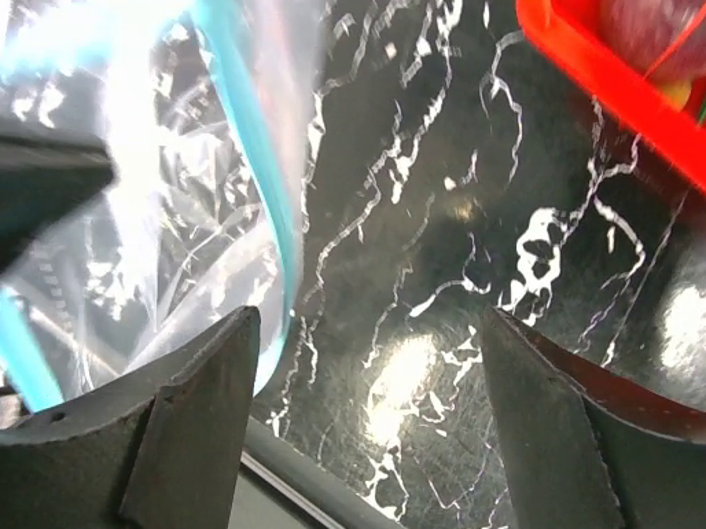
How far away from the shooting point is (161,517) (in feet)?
0.275

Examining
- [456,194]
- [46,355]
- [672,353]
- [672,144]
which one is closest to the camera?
[672,144]

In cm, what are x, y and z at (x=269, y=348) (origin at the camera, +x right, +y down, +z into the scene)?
(-5.6, 5.6, 36.8)

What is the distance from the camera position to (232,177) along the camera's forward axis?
38.1 centimetres

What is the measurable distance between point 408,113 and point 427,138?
20mm

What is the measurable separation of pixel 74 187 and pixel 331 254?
7.57 inches

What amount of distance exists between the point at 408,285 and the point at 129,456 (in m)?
0.252

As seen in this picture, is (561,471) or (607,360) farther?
(607,360)

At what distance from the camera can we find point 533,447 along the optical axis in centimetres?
10.1

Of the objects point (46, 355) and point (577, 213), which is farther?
point (46, 355)

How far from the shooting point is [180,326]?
0.407 m

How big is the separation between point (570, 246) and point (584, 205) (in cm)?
2.2

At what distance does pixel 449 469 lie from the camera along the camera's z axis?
1.004ft

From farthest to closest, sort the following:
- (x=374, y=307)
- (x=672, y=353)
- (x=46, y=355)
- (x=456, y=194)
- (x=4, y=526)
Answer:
1. (x=46, y=355)
2. (x=374, y=307)
3. (x=456, y=194)
4. (x=672, y=353)
5. (x=4, y=526)

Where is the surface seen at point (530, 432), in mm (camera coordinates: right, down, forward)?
(34, 32, 103)

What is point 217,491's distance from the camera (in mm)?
113

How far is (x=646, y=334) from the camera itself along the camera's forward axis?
25.7 centimetres

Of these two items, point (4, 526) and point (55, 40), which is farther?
point (55, 40)

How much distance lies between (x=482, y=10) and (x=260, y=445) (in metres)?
0.309

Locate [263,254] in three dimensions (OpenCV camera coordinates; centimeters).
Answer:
(-6.1, -0.7, 36.9)

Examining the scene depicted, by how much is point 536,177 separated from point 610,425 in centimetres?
23.0

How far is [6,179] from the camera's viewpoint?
139 millimetres

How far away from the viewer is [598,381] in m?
0.091
